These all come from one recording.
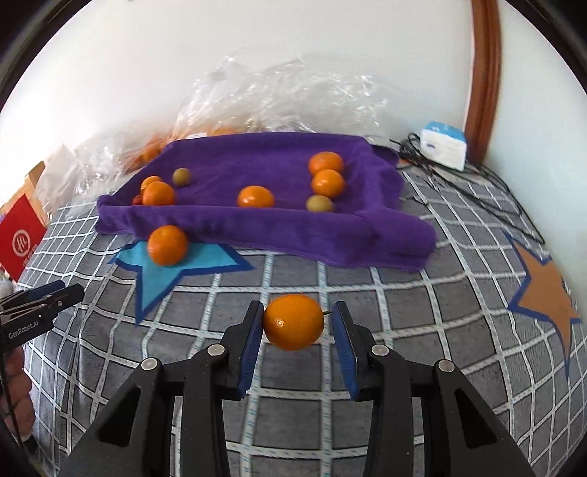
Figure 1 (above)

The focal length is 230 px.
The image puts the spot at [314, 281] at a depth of seventeen centimetres.
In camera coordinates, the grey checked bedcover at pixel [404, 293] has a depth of sixteen centimetres.
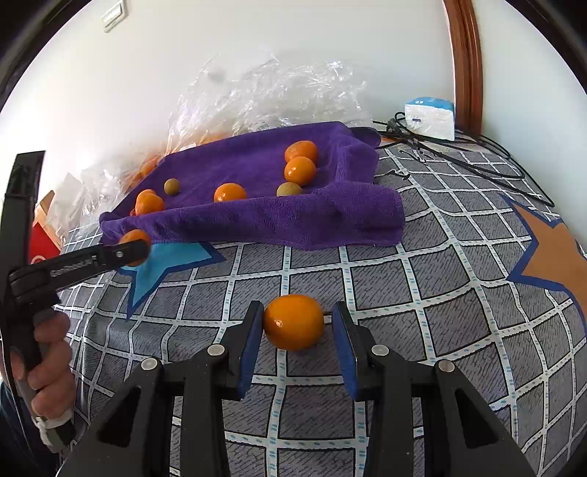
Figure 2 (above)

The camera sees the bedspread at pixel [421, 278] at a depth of thirteen centimetres.
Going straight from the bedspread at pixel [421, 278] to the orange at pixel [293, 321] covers nine centimetres.
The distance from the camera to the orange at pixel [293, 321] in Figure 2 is eleven centimetres.
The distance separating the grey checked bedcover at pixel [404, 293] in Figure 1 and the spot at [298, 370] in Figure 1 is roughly ten centimetres.
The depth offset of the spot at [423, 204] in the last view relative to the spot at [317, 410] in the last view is eight centimetres.
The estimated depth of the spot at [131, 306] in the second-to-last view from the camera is fifteen centimetres.
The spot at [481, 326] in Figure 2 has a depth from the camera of nine centimetres.
